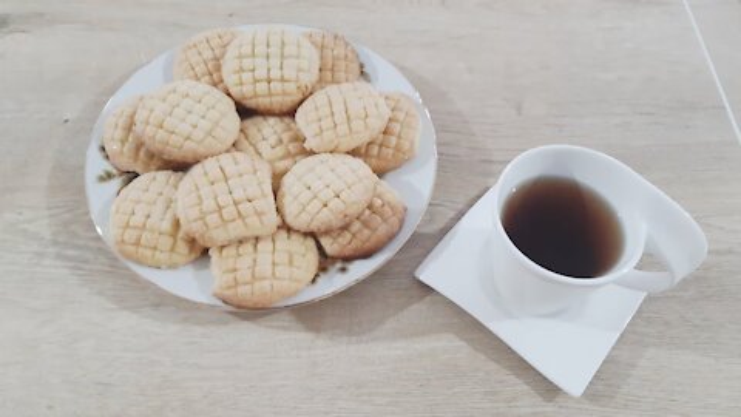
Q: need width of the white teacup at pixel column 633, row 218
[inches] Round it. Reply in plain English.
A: The width of the white teacup at pixel column 633, row 218 is 3 in.
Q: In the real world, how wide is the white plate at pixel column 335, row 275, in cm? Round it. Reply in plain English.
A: The white plate at pixel column 335, row 275 measures 21 cm across.
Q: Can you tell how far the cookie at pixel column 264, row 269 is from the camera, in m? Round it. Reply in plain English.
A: The z-distance from the camera to the cookie at pixel column 264, row 269 is 0.56 m.
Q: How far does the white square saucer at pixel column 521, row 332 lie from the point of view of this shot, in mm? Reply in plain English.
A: The distance from the camera to the white square saucer at pixel column 521, row 332 is 569 mm.
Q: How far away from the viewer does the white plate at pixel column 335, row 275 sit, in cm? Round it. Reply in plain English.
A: The white plate at pixel column 335, row 275 appears at a camera distance of 57 cm.
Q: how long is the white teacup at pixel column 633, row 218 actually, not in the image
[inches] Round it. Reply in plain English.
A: The physical length of the white teacup at pixel column 633, row 218 comes to roughly 4 in.
